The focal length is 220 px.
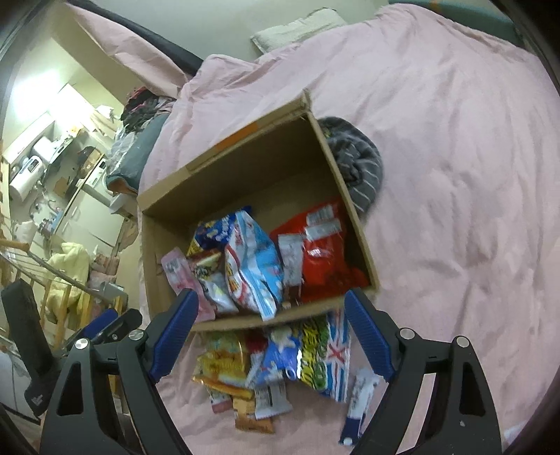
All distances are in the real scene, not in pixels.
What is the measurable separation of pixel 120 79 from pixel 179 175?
142.6 cm

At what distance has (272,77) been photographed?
0.70 m

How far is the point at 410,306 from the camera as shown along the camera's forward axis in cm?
18.2

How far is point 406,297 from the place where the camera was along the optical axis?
18.9cm

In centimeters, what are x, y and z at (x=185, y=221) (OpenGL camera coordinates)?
(-15.0, 2.1, -35.8)

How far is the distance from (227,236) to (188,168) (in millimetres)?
252

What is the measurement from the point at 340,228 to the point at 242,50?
155.3 centimetres

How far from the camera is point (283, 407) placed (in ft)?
0.60

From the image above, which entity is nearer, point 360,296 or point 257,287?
point 360,296

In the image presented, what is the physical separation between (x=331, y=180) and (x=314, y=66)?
60.0 centimetres

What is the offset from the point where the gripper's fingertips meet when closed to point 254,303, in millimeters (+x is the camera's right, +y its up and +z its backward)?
(-17, -31, -70)

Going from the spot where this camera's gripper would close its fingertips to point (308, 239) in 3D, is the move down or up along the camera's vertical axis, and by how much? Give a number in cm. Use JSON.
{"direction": "up", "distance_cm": 3.0}

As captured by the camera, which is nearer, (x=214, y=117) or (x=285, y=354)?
(x=285, y=354)

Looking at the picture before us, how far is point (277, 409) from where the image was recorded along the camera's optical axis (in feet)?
0.59

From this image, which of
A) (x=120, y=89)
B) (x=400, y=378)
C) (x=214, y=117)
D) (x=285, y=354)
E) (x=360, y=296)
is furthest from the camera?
(x=120, y=89)

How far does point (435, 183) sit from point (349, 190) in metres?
0.12

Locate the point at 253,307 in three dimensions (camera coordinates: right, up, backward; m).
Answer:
(-0.017, -0.072, -0.200)

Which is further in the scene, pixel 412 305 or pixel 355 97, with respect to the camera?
pixel 355 97

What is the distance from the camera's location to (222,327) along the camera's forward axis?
19.5 centimetres

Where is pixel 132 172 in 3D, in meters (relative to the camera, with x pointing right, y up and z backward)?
(-0.401, 0.176, -0.512)

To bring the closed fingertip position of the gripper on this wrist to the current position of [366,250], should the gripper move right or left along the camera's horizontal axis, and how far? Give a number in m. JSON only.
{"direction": "right", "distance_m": 0.071}

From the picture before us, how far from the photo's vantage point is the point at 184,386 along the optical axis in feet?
0.85

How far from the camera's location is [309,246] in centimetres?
22.8

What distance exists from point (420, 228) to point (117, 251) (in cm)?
280.6

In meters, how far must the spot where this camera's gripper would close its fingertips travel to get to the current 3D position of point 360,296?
0.05

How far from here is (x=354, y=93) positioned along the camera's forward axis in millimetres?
393

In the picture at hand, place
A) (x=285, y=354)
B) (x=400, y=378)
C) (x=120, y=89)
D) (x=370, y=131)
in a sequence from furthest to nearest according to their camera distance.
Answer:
(x=120, y=89)
(x=370, y=131)
(x=285, y=354)
(x=400, y=378)
